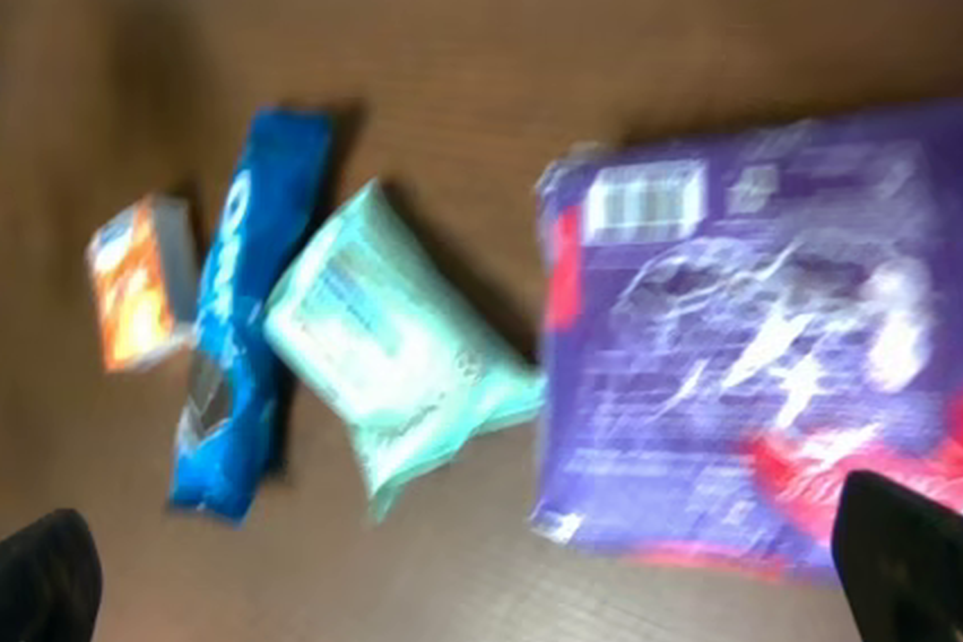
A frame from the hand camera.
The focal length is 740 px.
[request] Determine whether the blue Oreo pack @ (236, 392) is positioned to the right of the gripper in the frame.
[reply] no
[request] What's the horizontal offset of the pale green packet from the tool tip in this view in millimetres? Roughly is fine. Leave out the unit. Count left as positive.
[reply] 27
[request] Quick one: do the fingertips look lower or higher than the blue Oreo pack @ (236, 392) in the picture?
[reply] lower
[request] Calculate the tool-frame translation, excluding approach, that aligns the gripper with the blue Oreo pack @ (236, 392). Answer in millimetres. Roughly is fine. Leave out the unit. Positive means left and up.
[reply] 91, -104
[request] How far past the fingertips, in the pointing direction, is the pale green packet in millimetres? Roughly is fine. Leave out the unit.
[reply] 178
